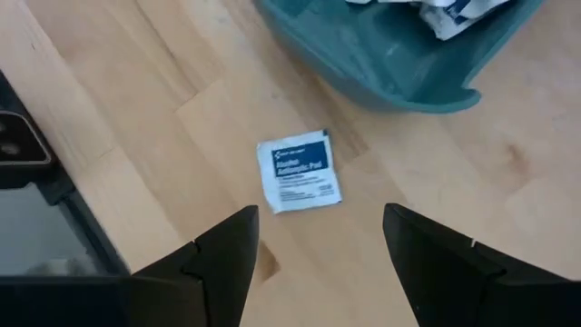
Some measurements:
depth of the single white sachet
Maybe 18.7 cm.
At which pixel can you see a teal tray, and how far away, in centimeters?
(398, 63), 18.6 cm
